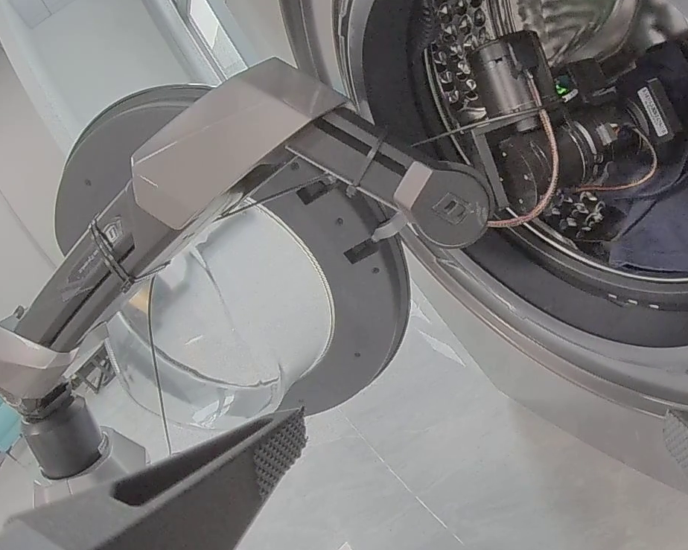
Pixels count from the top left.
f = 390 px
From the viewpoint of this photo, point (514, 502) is 505mm away.
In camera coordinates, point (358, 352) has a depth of 471mm.
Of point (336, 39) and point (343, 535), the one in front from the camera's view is point (336, 39).
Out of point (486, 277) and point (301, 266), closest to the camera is point (486, 277).
